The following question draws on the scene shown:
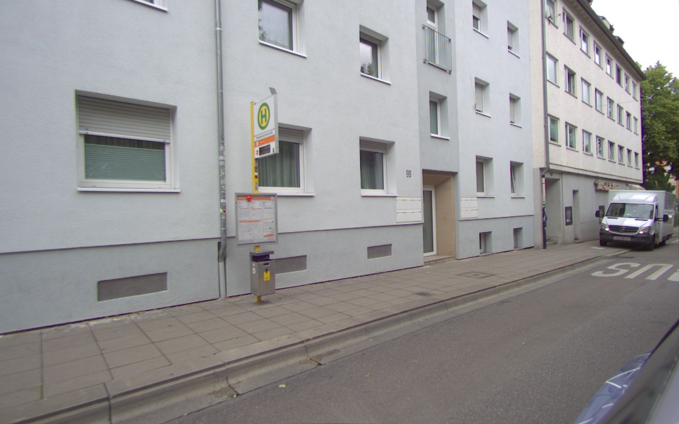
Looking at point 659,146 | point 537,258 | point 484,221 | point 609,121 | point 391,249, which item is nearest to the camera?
point 391,249

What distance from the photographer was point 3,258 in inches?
174

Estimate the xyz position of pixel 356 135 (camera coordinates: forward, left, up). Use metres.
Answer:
(8.53, -0.41, 1.80)

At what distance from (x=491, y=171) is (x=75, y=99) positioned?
12.7 m

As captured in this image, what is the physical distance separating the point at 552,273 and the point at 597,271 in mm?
1757

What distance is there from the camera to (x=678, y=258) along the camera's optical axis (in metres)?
12.1

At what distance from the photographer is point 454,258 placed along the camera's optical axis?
11511 mm

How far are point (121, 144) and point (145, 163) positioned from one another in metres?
0.46

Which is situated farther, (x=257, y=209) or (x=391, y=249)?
(x=391, y=249)

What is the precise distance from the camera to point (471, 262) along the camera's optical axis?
10.9 meters

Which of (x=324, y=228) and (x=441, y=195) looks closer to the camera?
(x=324, y=228)

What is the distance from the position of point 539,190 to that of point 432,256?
755 centimetres

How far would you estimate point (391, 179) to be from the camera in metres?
9.66

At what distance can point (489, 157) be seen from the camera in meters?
13.4

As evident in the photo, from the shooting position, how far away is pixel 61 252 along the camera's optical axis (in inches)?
190

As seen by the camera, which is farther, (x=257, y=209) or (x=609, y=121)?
(x=609, y=121)

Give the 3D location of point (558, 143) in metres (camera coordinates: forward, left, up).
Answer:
(16.60, -10.31, 3.12)

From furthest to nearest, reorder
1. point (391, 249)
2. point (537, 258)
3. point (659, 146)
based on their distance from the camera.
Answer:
point (659, 146) → point (537, 258) → point (391, 249)

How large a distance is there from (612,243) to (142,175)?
2085 centimetres

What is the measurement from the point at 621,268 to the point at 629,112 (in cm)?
2269

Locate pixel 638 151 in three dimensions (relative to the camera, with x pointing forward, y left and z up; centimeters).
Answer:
(2878, -2432, 470)

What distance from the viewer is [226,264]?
21.1ft

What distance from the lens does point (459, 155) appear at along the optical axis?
456 inches
